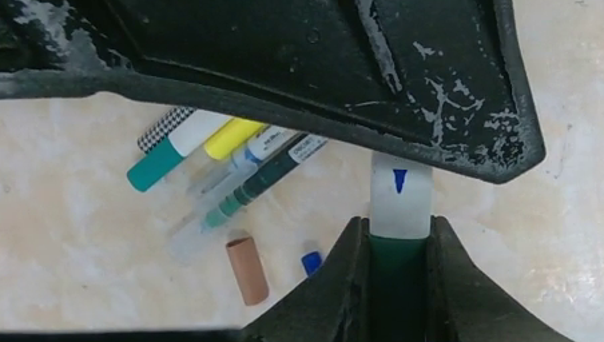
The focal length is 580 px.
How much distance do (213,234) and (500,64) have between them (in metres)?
0.207

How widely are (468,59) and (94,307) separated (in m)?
0.276

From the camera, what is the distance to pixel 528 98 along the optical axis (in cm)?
10.5

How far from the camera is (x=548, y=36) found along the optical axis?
0.699 feet

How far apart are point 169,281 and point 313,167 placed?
99 millimetres

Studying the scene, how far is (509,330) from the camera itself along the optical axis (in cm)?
7.5

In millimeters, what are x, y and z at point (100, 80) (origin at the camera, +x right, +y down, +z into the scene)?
(-27, -12, 84)

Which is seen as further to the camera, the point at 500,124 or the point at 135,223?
the point at 135,223

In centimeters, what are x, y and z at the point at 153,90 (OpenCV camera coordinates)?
(-2.1, -1.2, 8.7)

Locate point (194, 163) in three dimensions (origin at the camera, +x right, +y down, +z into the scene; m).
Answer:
(-0.049, -0.004, 0.282)

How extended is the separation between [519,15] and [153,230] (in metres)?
0.198

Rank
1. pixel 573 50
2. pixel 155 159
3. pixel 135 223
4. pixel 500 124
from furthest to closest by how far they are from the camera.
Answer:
1. pixel 135 223
2. pixel 155 159
3. pixel 573 50
4. pixel 500 124

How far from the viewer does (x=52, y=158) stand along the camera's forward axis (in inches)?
12.18

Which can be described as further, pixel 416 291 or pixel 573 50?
pixel 573 50

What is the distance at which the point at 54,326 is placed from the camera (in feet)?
1.097

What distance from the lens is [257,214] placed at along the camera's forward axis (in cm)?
27.6

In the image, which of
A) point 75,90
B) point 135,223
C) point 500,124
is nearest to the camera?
point 75,90

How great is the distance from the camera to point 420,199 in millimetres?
116

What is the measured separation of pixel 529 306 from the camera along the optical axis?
0.786 feet

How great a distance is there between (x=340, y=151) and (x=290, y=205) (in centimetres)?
3.5

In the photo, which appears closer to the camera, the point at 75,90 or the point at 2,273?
the point at 75,90

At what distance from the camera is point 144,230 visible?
0.984 ft

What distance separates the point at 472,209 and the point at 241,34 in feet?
0.567
